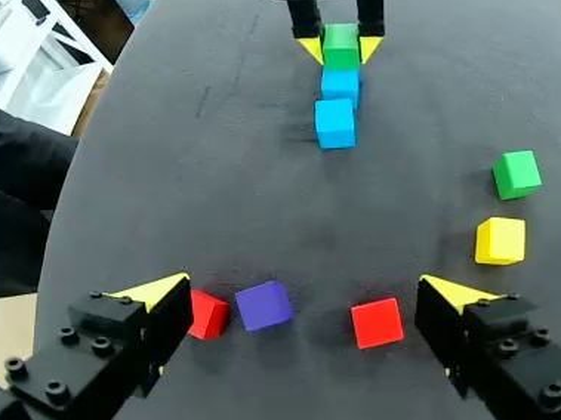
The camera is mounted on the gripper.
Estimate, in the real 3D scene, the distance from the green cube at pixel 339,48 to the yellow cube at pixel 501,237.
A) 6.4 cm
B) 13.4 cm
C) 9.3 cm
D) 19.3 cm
D
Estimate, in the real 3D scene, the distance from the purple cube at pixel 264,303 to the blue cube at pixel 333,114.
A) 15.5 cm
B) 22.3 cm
A
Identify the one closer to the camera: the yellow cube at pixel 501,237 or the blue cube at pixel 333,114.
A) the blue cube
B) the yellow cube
B
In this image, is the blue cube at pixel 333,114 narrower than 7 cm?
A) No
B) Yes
B
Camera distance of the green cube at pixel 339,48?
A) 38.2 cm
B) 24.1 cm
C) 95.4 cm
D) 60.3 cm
B
